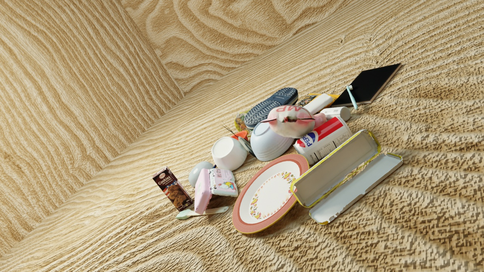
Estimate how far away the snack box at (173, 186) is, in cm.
108.8
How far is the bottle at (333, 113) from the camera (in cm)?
99.9
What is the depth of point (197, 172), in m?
1.200
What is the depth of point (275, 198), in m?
0.799
